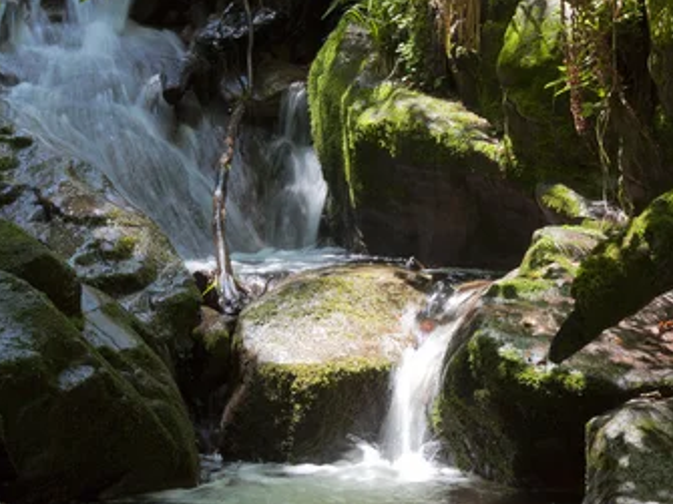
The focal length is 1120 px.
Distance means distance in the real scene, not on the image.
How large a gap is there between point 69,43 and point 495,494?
358 inches

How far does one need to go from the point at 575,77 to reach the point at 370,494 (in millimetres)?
3088

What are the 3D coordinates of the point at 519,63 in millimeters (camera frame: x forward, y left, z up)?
(8157, -1293, 1345)

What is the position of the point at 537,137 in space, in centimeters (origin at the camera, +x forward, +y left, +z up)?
(826, -144, 82)

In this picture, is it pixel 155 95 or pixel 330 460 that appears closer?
pixel 330 460

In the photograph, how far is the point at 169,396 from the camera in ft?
21.7

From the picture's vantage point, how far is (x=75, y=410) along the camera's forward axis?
569cm

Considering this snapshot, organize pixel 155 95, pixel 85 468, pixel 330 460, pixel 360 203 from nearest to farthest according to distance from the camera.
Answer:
1. pixel 85 468
2. pixel 330 460
3. pixel 360 203
4. pixel 155 95

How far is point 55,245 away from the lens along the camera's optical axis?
785 centimetres

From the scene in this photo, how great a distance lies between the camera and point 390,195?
9713 mm

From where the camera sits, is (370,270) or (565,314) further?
(370,270)

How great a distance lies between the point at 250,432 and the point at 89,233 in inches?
76.2

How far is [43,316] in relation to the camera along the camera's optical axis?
5.74 m

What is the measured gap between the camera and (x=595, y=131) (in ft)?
25.2

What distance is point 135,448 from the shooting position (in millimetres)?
6065

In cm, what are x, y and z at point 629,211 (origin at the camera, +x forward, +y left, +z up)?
(747, -189, 26)

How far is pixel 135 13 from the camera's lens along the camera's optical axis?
14.1m

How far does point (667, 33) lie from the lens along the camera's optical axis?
640cm

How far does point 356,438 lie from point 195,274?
237 centimetres

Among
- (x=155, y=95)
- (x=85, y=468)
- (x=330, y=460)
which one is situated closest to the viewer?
(x=85, y=468)

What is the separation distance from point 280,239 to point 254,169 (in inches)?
36.7

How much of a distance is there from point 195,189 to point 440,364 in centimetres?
514

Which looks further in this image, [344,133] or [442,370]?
[344,133]
